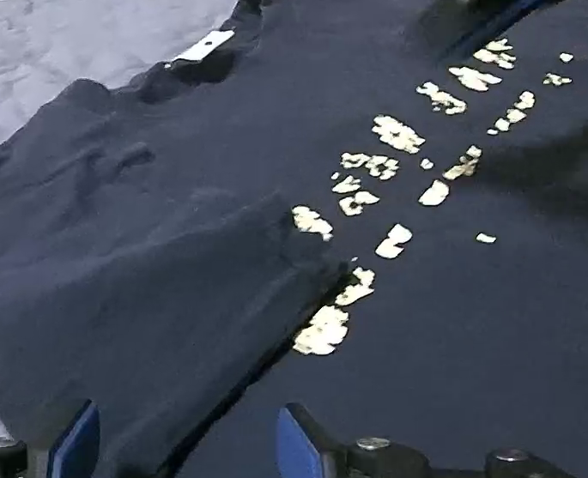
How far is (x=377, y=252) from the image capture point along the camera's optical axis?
0.242m

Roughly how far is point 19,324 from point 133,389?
0.049 metres

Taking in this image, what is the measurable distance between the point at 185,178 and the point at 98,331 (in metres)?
0.120

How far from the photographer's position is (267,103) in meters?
0.349

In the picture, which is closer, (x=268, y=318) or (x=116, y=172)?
(x=268, y=318)

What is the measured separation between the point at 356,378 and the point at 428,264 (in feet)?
0.184

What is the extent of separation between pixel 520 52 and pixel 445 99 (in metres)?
0.068

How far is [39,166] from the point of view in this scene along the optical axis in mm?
319

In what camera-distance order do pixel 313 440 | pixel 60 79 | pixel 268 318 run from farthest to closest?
pixel 60 79 → pixel 268 318 → pixel 313 440

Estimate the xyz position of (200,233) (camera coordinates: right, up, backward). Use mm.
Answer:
(-34, 2, -230)

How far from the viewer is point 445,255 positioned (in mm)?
232

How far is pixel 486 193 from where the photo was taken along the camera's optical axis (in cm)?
25.6

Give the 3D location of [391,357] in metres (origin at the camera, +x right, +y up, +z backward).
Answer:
(0.032, -0.037, -0.201)

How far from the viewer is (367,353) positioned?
0.203 meters

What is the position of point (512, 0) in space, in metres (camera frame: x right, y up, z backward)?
(0.058, 0.060, -0.150)

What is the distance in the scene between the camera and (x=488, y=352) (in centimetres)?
19.4

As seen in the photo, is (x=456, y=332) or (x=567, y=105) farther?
(x=567, y=105)

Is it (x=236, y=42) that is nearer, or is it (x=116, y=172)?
(x=116, y=172)

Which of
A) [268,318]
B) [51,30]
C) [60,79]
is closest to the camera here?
[268,318]

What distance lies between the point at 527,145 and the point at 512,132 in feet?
0.043

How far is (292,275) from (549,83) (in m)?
0.190

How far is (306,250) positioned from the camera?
0.229 metres

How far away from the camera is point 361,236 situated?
25.1 centimetres
